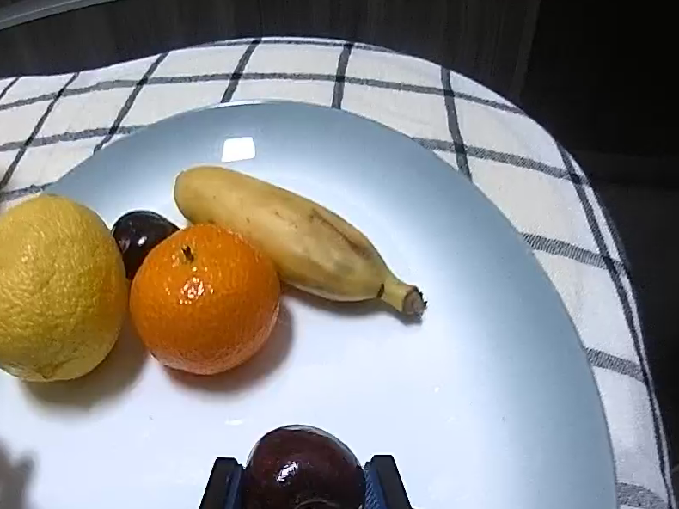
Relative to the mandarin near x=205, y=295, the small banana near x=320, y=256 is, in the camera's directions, 3cm right, 1cm up and 2cm forward.
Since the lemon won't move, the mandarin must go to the left in the image to meet it.
